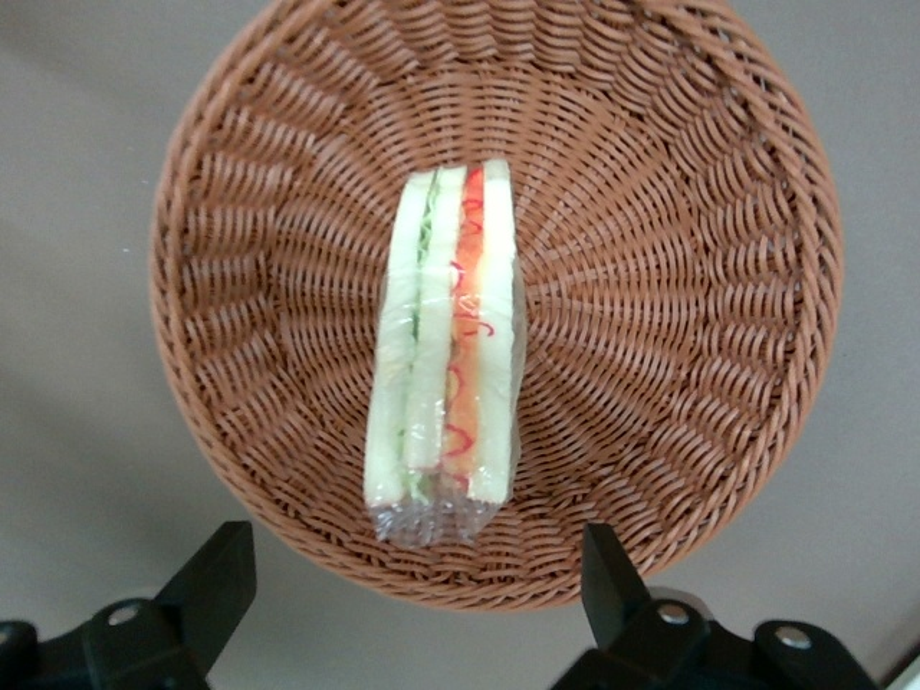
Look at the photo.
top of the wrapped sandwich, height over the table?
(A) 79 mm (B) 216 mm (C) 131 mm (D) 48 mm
C
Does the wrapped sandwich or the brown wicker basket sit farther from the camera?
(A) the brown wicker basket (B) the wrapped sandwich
A
